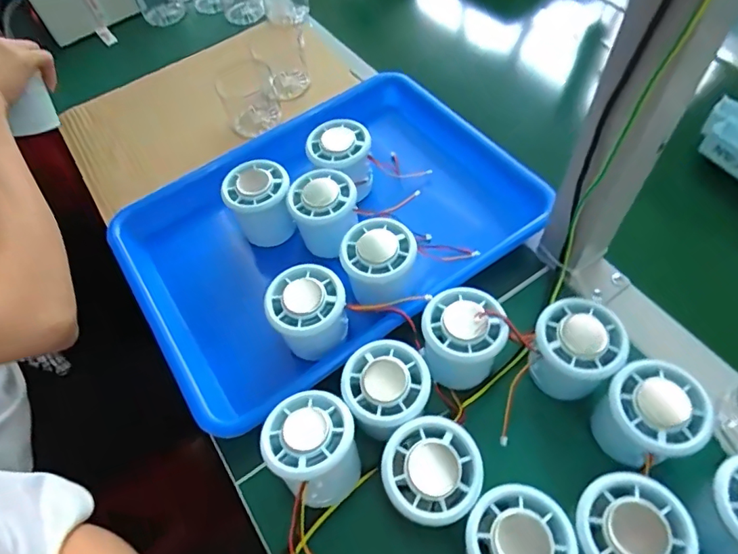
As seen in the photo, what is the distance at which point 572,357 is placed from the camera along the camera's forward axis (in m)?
0.318

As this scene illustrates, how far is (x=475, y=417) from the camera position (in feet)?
1.179

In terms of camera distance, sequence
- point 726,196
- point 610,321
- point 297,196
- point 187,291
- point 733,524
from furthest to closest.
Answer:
point 726,196 > point 187,291 > point 297,196 > point 610,321 > point 733,524

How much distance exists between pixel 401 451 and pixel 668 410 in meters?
0.161

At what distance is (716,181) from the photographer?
1.985ft

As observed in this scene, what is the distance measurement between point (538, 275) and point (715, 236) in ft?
1.500

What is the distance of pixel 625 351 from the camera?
1.034 feet

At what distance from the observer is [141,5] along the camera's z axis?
2.118 feet

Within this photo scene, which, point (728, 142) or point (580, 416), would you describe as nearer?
point (580, 416)

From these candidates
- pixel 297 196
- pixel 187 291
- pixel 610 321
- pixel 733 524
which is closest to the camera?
pixel 733 524

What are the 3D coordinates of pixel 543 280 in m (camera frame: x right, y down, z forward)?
(0.145, 0.003, 0.409)

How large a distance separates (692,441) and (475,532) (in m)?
0.137

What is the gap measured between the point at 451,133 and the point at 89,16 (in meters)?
0.530

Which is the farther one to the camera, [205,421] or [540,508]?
[205,421]

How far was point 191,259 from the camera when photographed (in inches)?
19.35

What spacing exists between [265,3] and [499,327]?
1.805 ft

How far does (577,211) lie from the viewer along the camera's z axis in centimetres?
33.9

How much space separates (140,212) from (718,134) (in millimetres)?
525

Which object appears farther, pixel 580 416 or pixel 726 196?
pixel 726 196

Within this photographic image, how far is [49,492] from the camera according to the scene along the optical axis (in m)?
0.355

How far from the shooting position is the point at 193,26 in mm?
678

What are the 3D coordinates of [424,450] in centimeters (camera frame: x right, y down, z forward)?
(3.3, 10.1, 28.8)

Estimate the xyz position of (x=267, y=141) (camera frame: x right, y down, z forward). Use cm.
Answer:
(-10.0, -13.3, 48.6)
